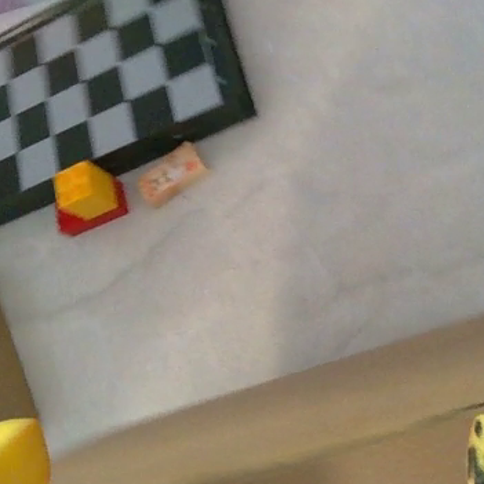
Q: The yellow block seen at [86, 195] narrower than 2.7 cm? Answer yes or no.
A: no
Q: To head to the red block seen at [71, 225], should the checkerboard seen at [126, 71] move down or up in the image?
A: down
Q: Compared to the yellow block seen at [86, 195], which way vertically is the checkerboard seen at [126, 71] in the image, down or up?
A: up
